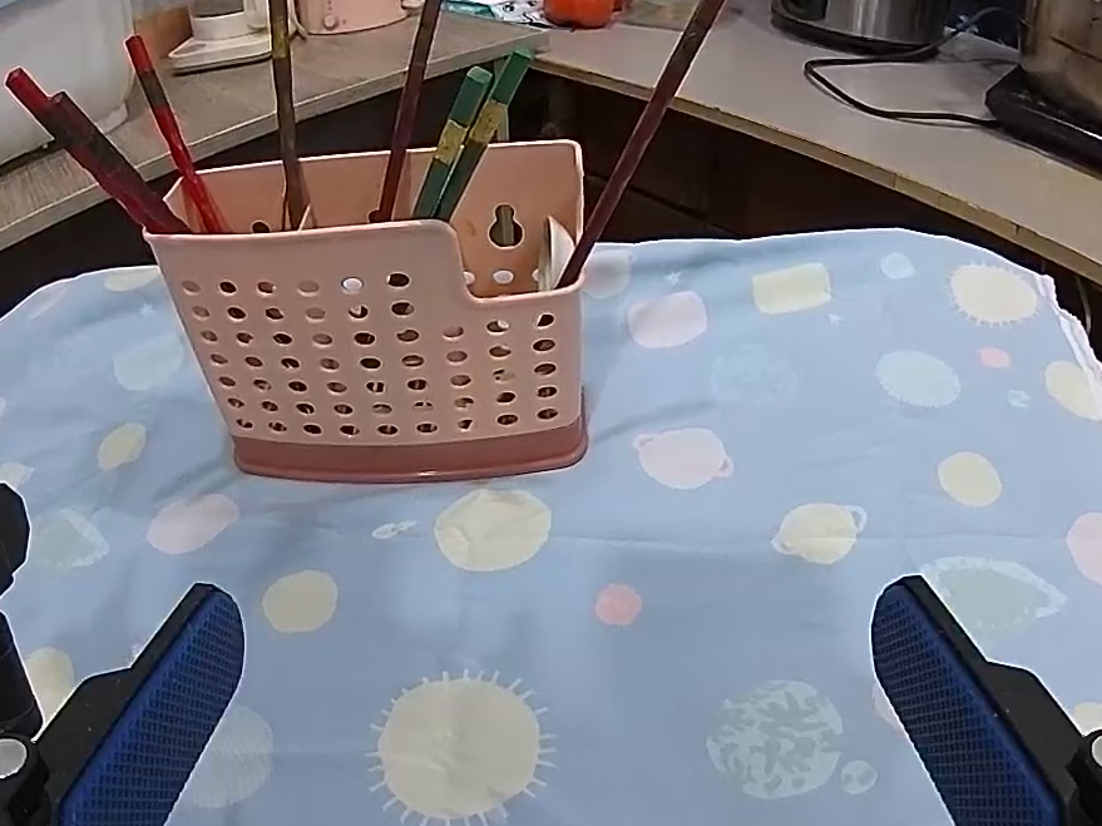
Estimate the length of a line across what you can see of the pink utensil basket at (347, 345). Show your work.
Physical size: about 15.8 cm
Edges: (362, 153), (384, 481)
Size in pixels = sqrt((384 - 362)^2 + (481 - 153)^2) = 329 px
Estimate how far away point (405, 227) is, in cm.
28.5
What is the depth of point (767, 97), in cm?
73.7
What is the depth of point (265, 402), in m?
0.36
